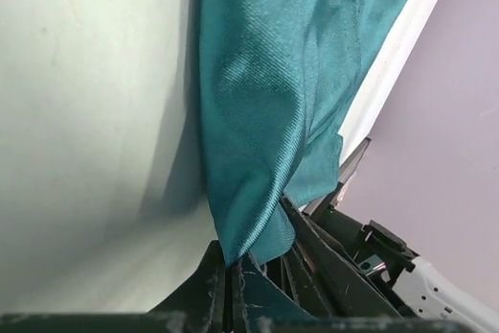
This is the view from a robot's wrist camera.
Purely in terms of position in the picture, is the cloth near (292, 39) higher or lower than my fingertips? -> The cloth near (292, 39) is higher in the picture.
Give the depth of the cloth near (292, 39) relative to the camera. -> It's roughly 112mm from the lens.
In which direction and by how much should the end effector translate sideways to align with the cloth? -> It's 20mm to the right.
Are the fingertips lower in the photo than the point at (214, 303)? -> No.
